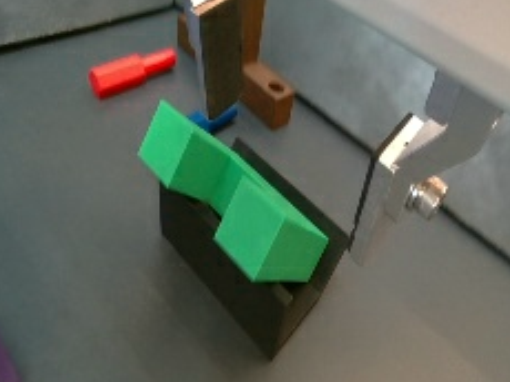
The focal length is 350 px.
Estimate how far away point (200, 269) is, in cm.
25.8
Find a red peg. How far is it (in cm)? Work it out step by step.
Pixel: (123, 74)
Edge pixels: (91, 85), (177, 56)
Size in the image = √((177 − 91)² + (85 − 56)²) = 91 px
Physical size ≈ 10.3 cm
Depth = focal length × physical size ÷ size in the image = 350 × 10.3 ÷ 91 = 39.6 cm
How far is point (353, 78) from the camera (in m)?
0.41
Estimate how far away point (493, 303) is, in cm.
30.3
